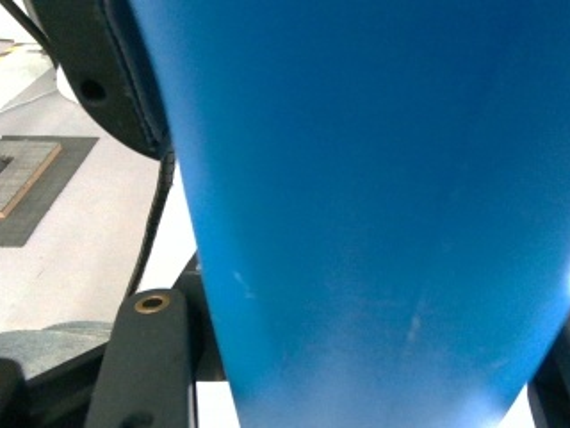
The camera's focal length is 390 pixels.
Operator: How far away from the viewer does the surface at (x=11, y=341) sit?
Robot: 34.1 centimeters.
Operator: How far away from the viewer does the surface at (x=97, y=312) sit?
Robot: 100.5 centimeters.
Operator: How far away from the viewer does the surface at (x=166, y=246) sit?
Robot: 26.9 centimeters.
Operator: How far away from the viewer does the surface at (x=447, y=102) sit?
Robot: 3.6 centimeters.
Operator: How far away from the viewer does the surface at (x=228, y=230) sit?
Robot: 5.1 centimeters.
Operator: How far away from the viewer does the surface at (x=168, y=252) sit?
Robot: 26.5 centimeters.
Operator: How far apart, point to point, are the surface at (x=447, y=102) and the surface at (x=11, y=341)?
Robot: 41.1 centimeters.
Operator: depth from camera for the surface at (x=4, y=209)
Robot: 127.9 centimeters.
